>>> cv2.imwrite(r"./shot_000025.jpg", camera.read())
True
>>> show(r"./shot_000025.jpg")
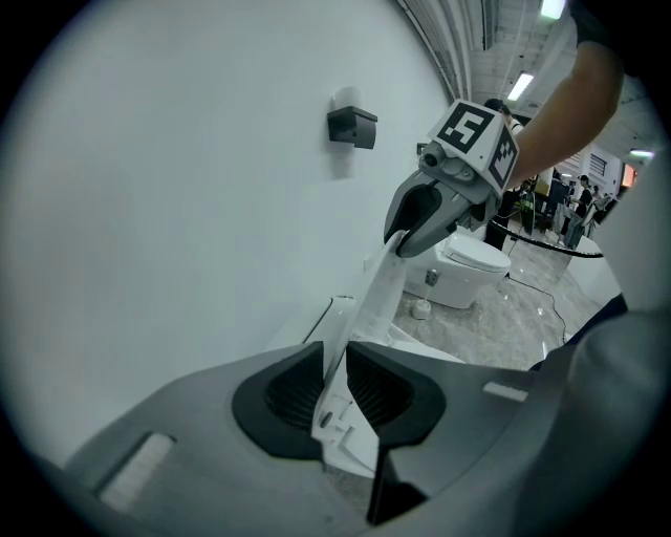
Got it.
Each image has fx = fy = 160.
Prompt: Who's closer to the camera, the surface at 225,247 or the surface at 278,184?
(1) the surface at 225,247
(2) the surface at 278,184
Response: 1

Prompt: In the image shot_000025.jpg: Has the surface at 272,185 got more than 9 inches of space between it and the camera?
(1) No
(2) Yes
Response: 2

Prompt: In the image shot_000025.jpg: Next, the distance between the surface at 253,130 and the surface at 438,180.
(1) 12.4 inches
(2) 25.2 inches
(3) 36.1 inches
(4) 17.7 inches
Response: 4

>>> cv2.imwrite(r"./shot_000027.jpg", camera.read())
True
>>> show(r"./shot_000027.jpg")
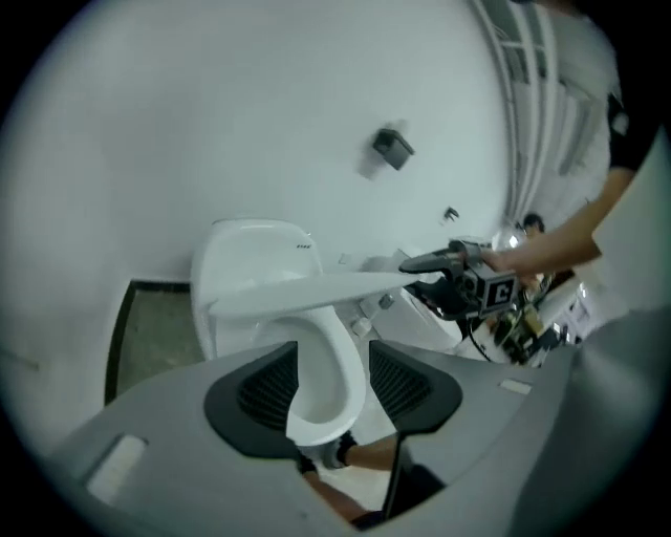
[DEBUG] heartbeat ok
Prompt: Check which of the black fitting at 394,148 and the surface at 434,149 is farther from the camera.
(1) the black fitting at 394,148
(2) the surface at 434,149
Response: 2

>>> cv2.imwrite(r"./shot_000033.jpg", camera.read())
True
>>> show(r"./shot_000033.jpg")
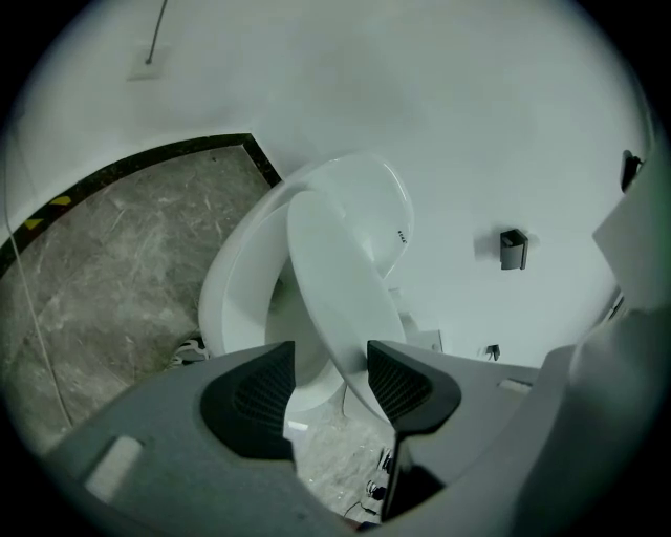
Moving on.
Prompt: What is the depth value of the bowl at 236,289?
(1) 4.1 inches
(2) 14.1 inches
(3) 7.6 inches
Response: 3

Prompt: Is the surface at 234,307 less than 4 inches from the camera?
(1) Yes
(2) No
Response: 2

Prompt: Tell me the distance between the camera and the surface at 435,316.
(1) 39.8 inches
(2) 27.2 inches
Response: 1

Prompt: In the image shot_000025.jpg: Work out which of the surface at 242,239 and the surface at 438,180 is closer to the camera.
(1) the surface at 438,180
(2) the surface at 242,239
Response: 1

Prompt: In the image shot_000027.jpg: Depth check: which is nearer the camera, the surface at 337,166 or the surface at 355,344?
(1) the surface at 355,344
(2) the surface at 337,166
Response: 2

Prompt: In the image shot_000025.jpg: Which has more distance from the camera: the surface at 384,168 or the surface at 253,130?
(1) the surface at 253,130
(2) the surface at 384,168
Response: 2

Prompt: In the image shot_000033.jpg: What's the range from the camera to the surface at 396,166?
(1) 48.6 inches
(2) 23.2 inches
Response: 2

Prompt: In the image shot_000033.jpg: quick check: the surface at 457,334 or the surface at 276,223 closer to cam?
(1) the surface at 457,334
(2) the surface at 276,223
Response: 2

